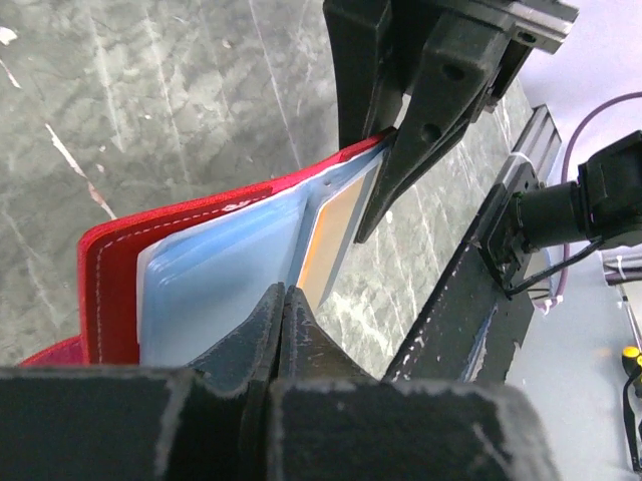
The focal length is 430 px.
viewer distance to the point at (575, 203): 42 cm.
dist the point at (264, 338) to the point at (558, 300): 51 cm.
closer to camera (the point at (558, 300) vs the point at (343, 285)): The point at (343, 285).
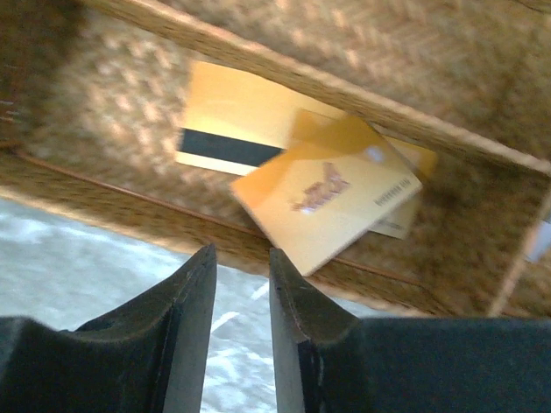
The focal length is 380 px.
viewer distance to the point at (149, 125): 20 cm.
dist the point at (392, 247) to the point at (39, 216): 20 cm.
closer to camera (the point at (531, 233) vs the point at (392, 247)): The point at (531, 233).
